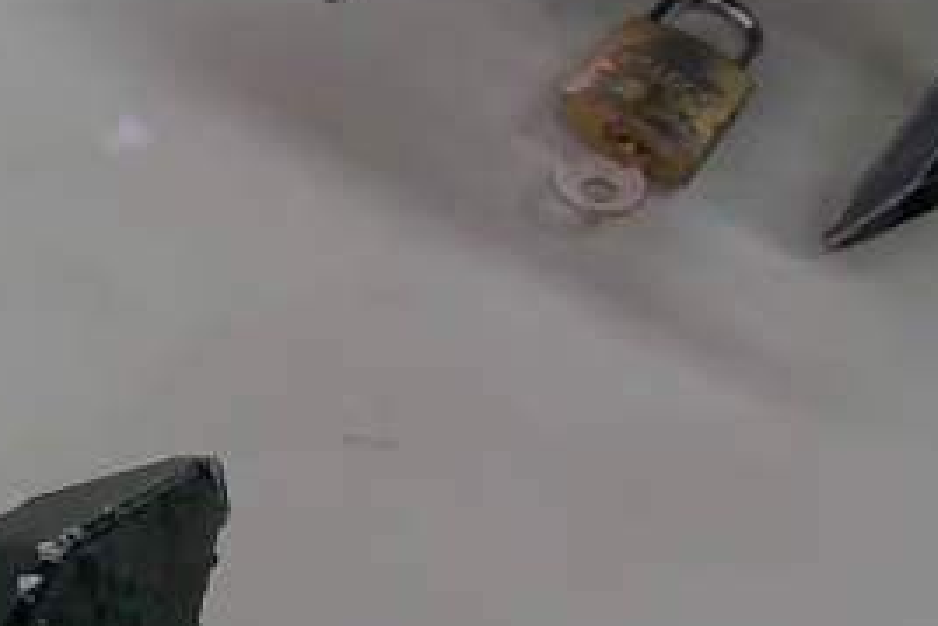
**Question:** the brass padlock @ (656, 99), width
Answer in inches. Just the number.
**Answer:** 1.0

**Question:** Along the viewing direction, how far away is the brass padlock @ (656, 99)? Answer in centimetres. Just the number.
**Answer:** 21.5

